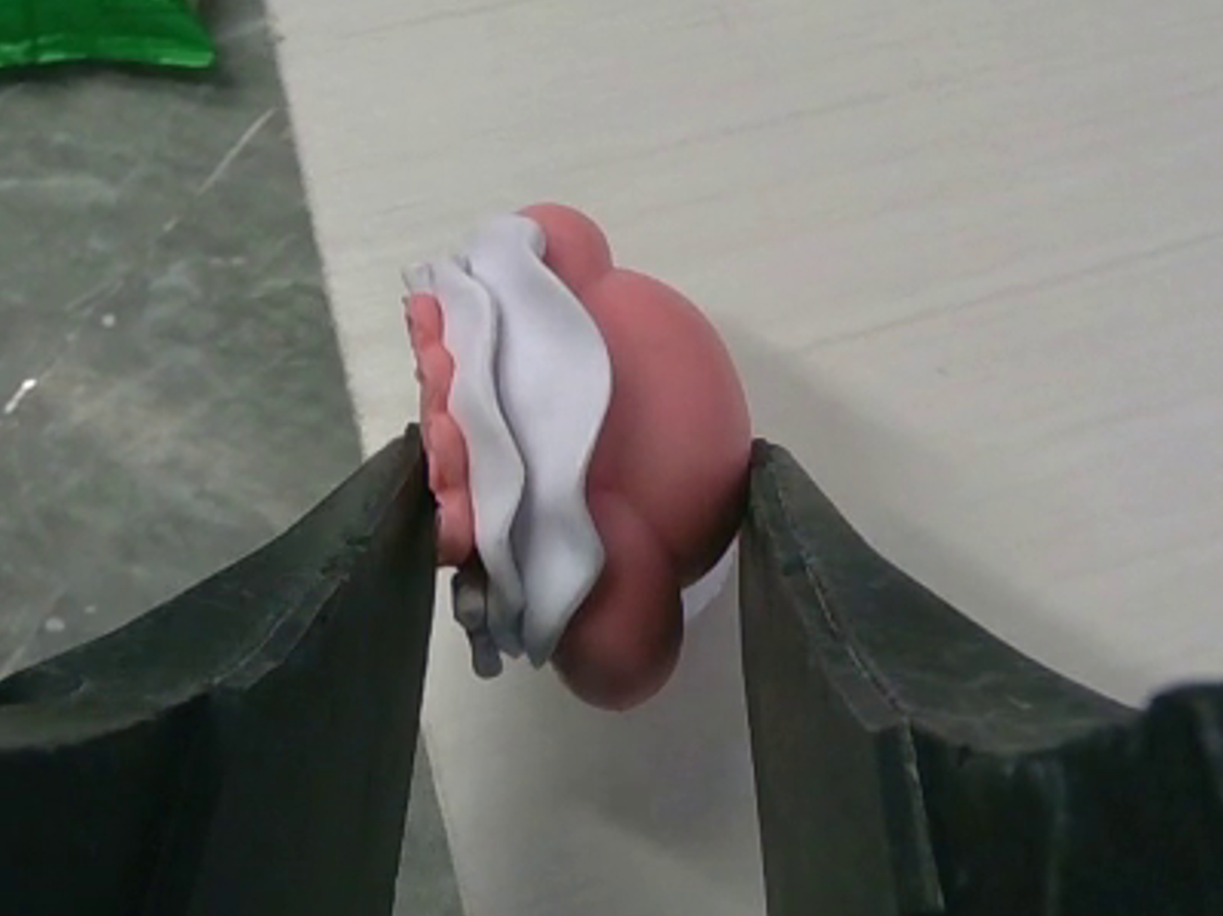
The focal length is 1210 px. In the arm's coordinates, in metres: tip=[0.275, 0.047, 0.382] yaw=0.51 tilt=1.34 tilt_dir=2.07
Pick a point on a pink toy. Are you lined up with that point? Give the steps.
Pink toy: at (583, 396)
Going straight down, the gripper lands at: (586, 470)
Offset right in the picture ≈ 0.000 m
Offset up in the picture ≈ -0.002 m
Picture right, in the arm's axes = (cos(yaw), sin(yaw)) = (cos(0.51), sin(0.51)) = (0.873, 0.488)
Picture up, in the arm's axes = (-sin(yaw), cos(yaw)) = (-0.488, 0.873)
Move = offset right * picture right + offset up * picture up = 0.000 * (0.873, 0.488) + (-0.002) * (-0.488, 0.873) = (0.001, -0.002) m
Goal = tip + move = (0.275, 0.047) + (0.001, -0.002) = (0.276, 0.045) m
Distance to move = sqrt(0.001^2 + (-0.002)^2) = 0.002 m
Lined up (within 0.02 m)? 0.002 < 0.02, so yes
